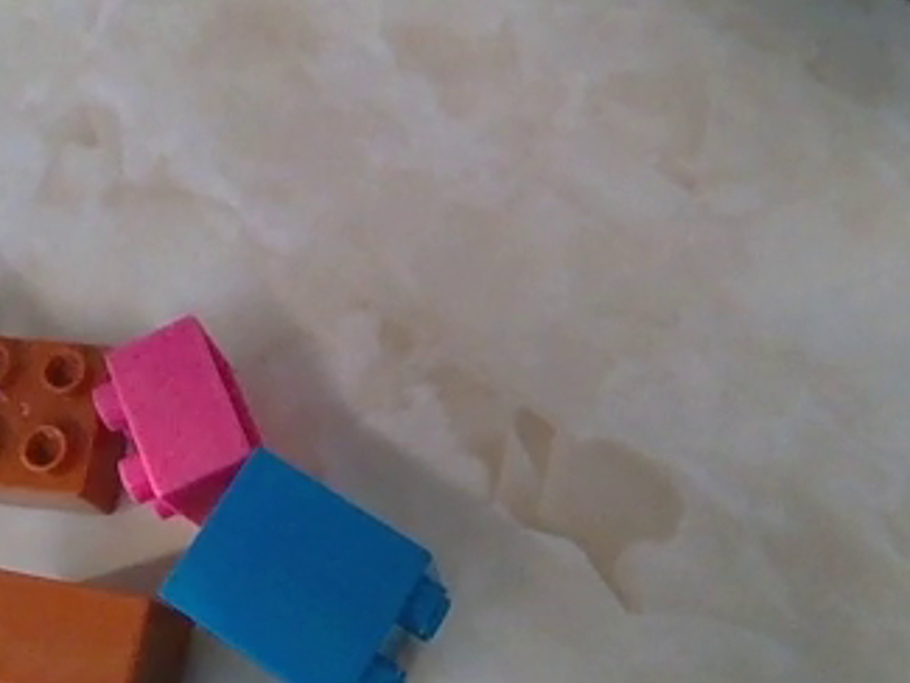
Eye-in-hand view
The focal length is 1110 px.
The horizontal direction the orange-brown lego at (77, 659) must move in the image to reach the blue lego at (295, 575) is right.
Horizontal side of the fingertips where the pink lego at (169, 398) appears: left
